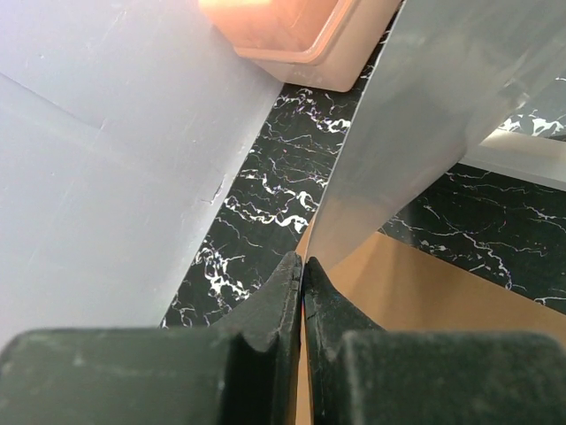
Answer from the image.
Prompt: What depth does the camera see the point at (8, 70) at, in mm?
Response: Maybe 506 mm.

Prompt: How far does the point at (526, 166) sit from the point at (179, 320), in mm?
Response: Roughly 586 mm.

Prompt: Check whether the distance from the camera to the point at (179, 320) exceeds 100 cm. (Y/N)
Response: N

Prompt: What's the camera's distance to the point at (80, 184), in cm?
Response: It's 59.4 cm away.

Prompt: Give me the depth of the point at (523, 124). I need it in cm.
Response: The depth is 41.9 cm.

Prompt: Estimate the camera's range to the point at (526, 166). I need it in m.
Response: It's roughly 0.379 m from the lens.

